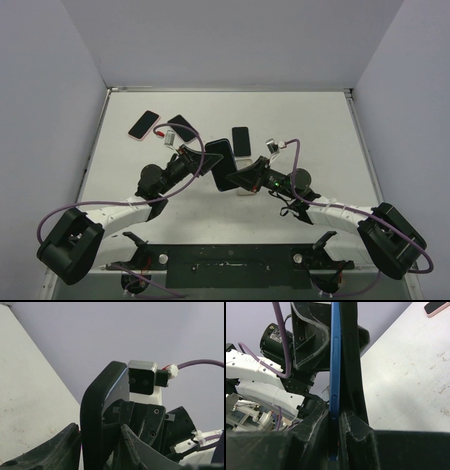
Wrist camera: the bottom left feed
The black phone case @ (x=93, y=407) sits 5.0 cm from the gripper's fingertips.
